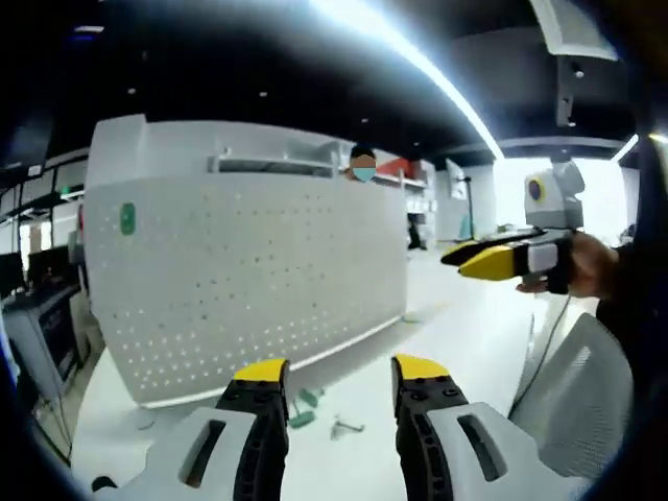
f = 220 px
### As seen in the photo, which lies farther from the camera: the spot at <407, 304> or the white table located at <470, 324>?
The spot at <407, 304>

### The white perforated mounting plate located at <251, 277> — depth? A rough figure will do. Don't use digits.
Thirty-four centimetres

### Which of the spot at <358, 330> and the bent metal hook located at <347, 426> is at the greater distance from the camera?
The spot at <358, 330>

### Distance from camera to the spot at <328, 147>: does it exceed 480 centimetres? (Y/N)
N

